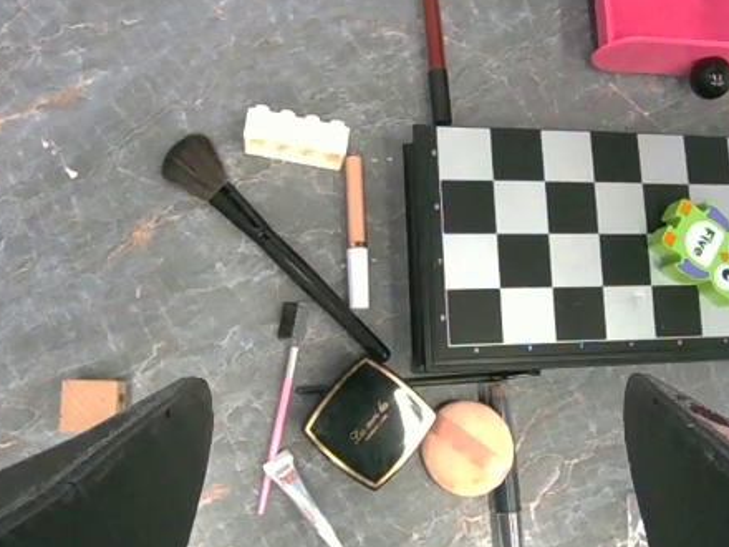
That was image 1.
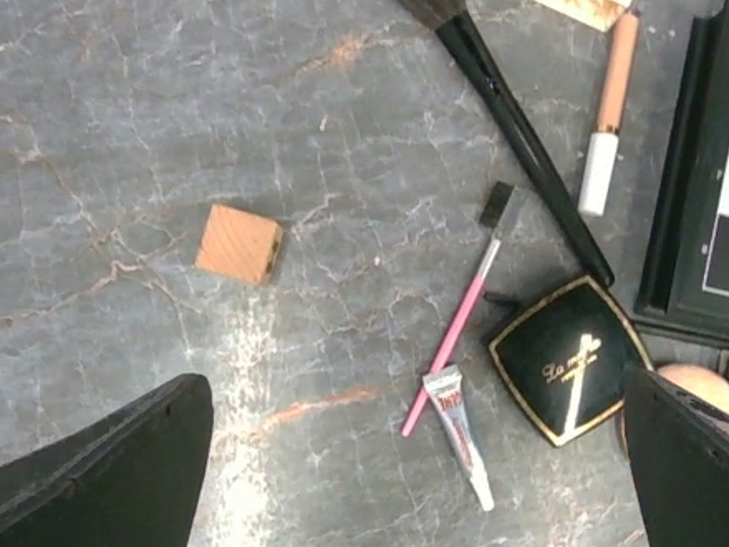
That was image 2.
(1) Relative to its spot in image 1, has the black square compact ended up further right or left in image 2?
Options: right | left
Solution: right
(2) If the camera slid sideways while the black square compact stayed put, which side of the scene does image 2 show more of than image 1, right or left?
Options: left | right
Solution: left
